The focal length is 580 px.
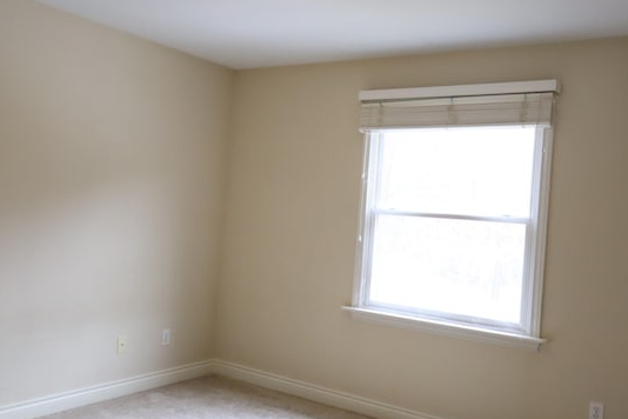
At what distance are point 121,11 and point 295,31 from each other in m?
1.00

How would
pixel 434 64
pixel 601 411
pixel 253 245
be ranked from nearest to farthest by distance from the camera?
pixel 601 411 < pixel 434 64 < pixel 253 245

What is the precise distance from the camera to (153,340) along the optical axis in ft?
13.1

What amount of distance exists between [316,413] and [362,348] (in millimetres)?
507

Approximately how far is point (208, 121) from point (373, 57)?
1.33 m

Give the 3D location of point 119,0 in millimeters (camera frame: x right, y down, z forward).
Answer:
(-1045, -1121, 3063)

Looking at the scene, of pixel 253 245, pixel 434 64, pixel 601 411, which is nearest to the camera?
pixel 601 411

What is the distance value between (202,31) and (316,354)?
89.9 inches

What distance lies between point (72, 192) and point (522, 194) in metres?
2.66

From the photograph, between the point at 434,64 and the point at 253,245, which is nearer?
the point at 434,64

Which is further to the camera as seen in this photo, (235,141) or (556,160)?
(235,141)

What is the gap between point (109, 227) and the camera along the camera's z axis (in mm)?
3645

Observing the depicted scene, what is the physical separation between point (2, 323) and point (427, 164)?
2.65 meters

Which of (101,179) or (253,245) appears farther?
(253,245)

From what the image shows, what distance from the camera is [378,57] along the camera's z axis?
385 cm

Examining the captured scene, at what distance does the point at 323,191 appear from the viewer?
406 centimetres

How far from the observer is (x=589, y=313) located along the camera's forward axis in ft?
10.3

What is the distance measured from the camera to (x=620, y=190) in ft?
10.1

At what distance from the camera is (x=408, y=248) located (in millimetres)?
3744

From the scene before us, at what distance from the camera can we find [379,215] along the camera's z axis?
3.85 m

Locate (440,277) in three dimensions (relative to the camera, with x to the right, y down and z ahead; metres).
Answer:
(0.79, 0.42, 3.62)

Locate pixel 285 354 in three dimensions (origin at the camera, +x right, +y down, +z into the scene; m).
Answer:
(-0.21, 1.05, 4.18)

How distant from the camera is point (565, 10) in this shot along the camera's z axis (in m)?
2.80
